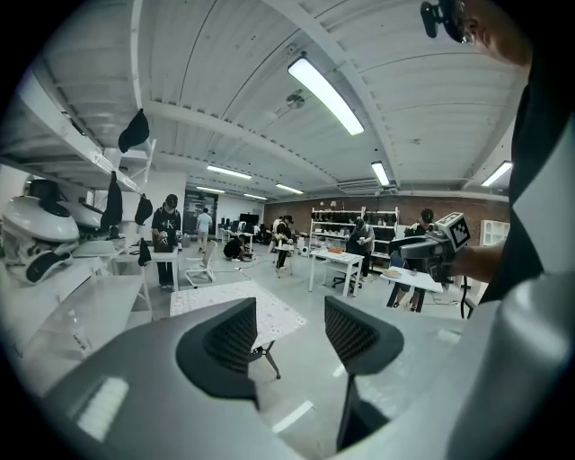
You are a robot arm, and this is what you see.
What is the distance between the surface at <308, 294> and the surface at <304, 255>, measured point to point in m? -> roughly 2.73 m
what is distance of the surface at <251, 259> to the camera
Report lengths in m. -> roughly 3.79 m
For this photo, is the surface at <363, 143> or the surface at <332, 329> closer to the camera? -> the surface at <332, 329>
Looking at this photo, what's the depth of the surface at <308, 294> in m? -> roughly 2.20 m
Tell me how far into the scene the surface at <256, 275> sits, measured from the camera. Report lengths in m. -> roughly 2.78 m
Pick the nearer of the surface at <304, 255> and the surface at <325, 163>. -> the surface at <325, 163>
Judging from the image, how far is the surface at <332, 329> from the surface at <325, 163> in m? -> roughly 3.49 m
